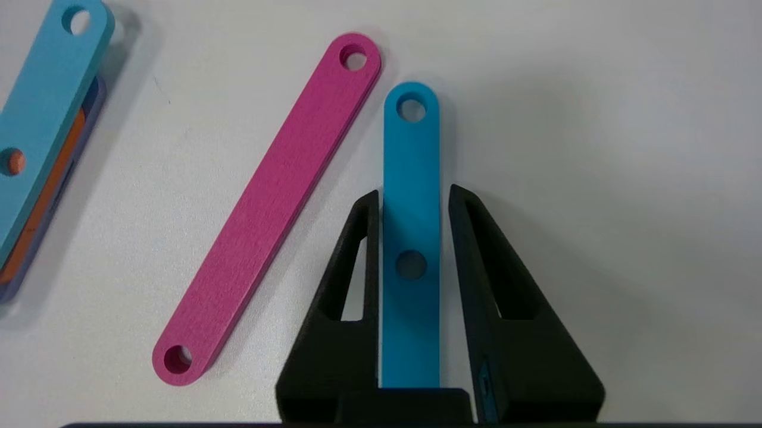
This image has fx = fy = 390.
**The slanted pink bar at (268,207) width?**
0.7 in

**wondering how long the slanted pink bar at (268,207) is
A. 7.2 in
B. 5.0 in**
B

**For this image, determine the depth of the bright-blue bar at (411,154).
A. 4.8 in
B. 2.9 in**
A

